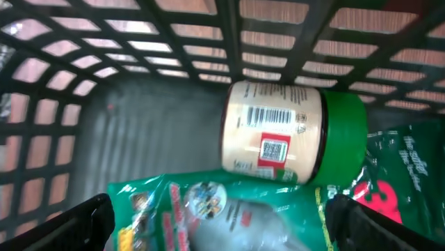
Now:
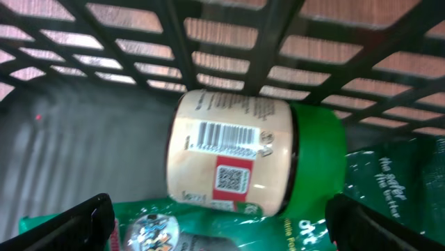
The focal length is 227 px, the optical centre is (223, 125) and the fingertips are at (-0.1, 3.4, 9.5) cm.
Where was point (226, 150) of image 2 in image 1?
[268, 128]
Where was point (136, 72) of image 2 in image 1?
[192, 68]
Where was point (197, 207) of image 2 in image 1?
[242, 176]
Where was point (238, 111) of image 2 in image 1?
[278, 97]
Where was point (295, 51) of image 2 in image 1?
[324, 49]
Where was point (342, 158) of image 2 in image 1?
[364, 135]
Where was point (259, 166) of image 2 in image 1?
[295, 141]
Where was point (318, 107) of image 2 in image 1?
[344, 93]
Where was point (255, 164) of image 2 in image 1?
[292, 139]
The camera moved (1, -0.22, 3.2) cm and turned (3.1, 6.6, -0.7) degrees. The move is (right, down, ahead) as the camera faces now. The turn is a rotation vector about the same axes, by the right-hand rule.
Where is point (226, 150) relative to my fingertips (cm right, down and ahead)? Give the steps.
In image 1: (268, 128)
Lens distortion: small, but the point shifts too little to triangulate reliably
Estimated depth: about 10.3 cm
Right of the camera = (x - centre x) * depth / focal length = (226 - 223) * 10.3 / 227 = 0.1 cm
Down from the camera = (y - centre y) * depth / focal length = (150 - 125) * 10.3 / 227 = 1.1 cm
Offset = (right, down, depth) - fingertips = (0.1, 1.1, 10.3) - (-0.1, 3.4, 9.5) = (0.2, -2.3, 0.8) cm
Between the fingers? no
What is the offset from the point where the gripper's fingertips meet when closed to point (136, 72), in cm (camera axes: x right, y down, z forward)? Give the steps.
In image 1: (192, 68)
Lens distortion: small
Corrected for the turn = (192, 68) rotated by (-3.1, -6.6, 0.7) degrees = (166, 79)
Parallax in x = 166 - 136 = 30 px
Pixels from centre = 166 - 223 = -57 px
Depth = (focal length * move right - pixels from centre * move ahead) / parallax = (227 * 1 - (-57) * 3.2) / 30 = (227 - (-182.4)) / 30 = 409.4 / 30 = 13.6 cm
Right of the camera = (x - centre x) * depth / focal length = (136 - 223) * 13.6 / 227 = -5.2 cm
Down from the camera = (y - centre y) * depth / focal length = (72 - 125) * 13.6 / 227 = -3.2 cm
Offset = (right, down, depth) - fingertips = (-5.2, -3.2, 13.6) - (-0.1, 3.4, 9.5) = (-5.1, -6.6, 4.1) cm
Between the fingers? no
